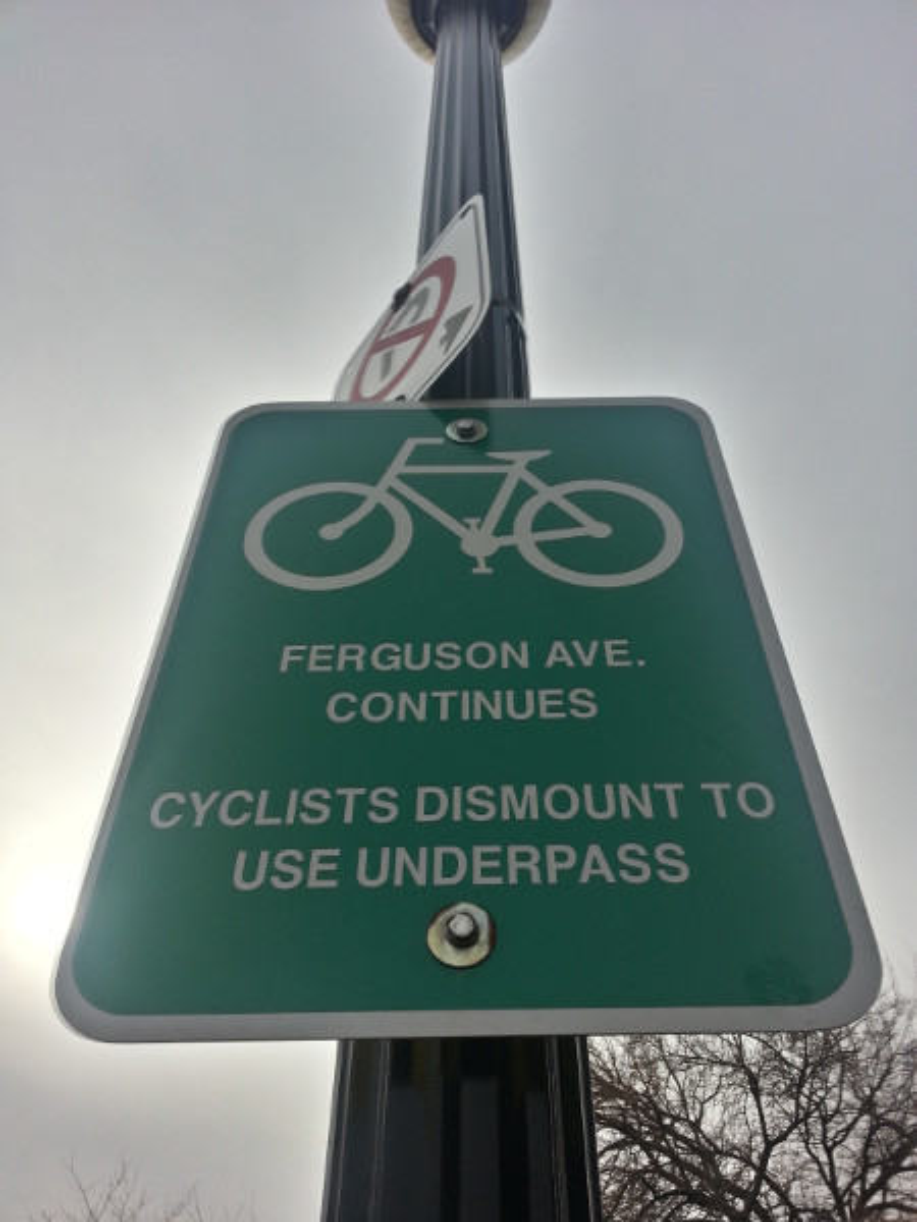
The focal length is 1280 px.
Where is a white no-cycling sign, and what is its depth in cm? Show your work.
Position in the image: (426, 316)
Edge pixels: (365, 402), (483, 206)
Apparent span = √((483 − 365)² + (402 − 206)²) = 229 px
Physical span ≈ 27.0 cm
Distance = focal length × physical span / apparent span = 1280 × 27.0 / 229 = 150.9 cm
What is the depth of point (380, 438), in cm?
128.4
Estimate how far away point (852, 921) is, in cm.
86.8
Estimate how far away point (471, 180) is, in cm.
185.7
